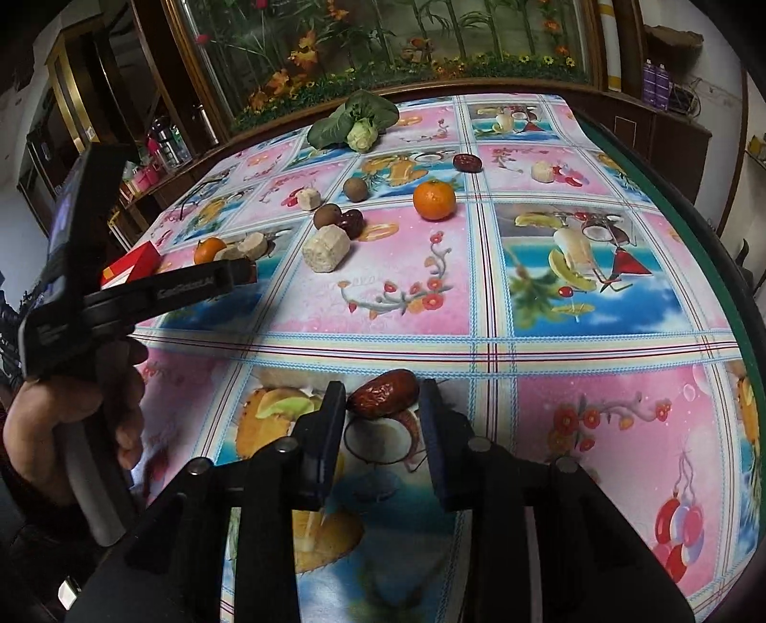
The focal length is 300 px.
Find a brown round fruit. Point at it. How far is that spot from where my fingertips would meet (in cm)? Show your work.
Where the fingertips would meet: at (382, 397), depth: about 12.9 cm
Brown round fruit: at (328, 215), depth: about 21.4 cm
Forward = object depth - fingertip depth = 21.4 - 12.9 = 8.5 cm
Right of the fingertips: about -4.0 cm
Down from the fingertips: about -11.3 cm
Straight-line distance = sqrt(forward^2 + right^2 + down^2) = sqrt(8.5^2 + (-4.0)^2 + (-11.3)^2) = 14.7 cm
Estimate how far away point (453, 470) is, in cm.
6.7
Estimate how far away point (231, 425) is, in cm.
13.8
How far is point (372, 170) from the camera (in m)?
0.299
